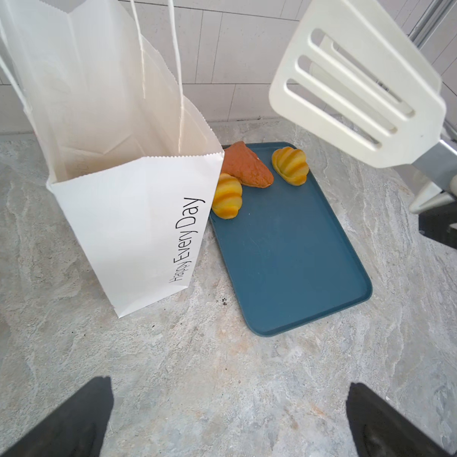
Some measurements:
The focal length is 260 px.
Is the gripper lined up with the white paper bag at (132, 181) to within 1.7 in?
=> No.
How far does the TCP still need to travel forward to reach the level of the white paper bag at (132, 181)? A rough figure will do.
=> Something like 11 cm.
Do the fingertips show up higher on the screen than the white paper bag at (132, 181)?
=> No.
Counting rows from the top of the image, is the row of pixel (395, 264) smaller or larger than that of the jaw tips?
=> The row number is smaller for pixel (395, 264).
